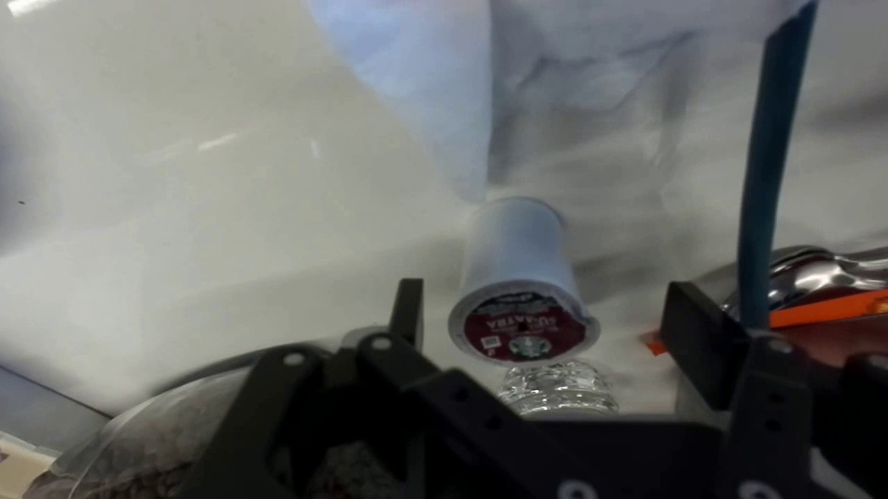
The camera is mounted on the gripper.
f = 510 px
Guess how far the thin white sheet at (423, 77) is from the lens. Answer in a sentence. Relative to the camera, the thin white sheet at (423, 77) sits at a depth of 138 millimeters.
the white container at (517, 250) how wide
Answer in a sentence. Edge to edge, the white container at (517, 250) spans 43 millimeters.
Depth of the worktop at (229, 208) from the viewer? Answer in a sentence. Measured from the camera, the worktop at (229, 208) is 195 millimeters away.
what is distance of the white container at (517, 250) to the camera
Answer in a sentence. From where the picture was taken, the white container at (517, 250) is about 170 millimeters away.
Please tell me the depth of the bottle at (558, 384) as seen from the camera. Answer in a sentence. The distance between the lens and the bottle at (558, 384) is 278 millimeters.
